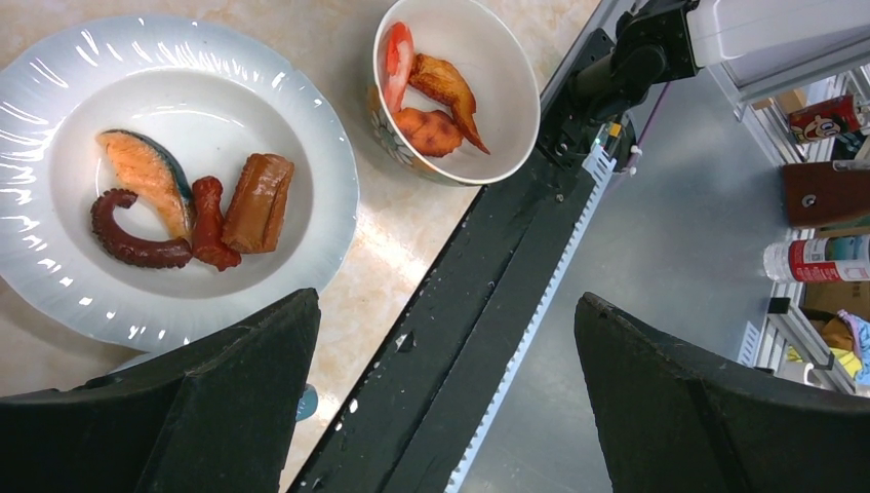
- If the image centre were the origin and the x-axis pointed left, would the white plate @ column 161, row 76's x value be positive or negative?
- positive
- If only the left half of the picture were kept, would the part of the white plate @ column 161, row 76 be cropped out?
- no
